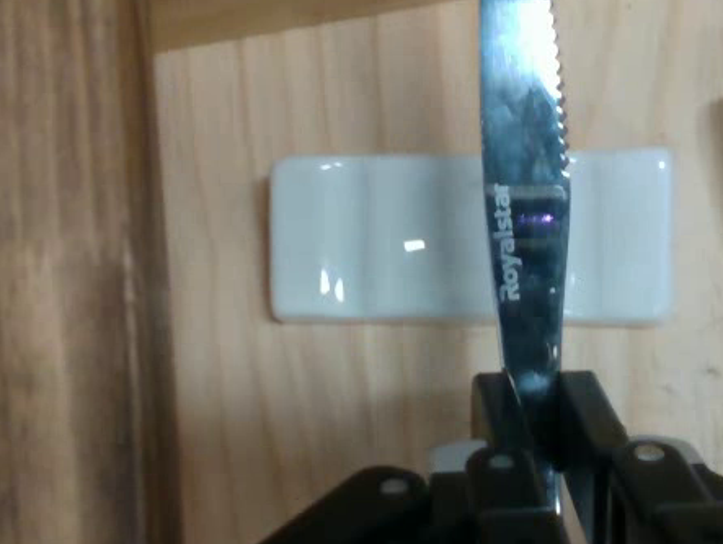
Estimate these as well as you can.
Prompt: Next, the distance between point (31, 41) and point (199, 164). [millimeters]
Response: 105

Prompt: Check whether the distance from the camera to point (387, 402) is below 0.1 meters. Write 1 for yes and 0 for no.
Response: 0

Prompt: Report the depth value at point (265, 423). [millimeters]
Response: 271

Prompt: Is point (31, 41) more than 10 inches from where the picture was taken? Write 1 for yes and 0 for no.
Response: 0

